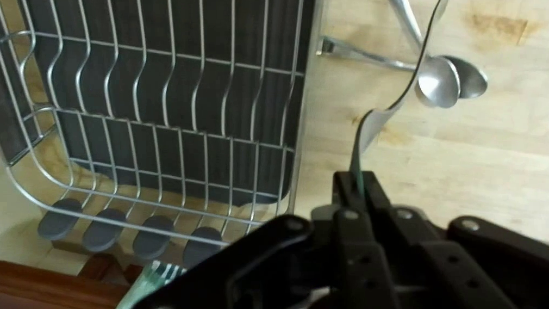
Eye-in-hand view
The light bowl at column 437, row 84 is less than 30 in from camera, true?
yes

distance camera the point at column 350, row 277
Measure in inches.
3.5 in

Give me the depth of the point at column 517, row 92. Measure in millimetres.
407 mm

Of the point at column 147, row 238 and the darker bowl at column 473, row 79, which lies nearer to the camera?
the darker bowl at column 473, row 79

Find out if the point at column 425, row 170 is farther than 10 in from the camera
yes

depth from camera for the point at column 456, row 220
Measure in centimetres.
12.3 cm

